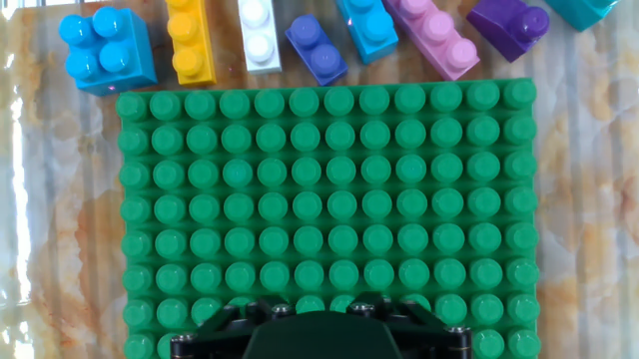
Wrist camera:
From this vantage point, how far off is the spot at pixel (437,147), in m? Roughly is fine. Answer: about 0.41 m
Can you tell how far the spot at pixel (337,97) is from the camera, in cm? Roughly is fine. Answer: about 40 cm
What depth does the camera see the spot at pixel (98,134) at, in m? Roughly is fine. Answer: about 0.45 m
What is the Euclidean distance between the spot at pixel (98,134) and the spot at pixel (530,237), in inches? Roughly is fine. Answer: about 17 in
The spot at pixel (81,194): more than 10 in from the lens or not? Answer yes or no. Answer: yes
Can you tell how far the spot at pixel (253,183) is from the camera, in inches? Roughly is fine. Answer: about 17 in
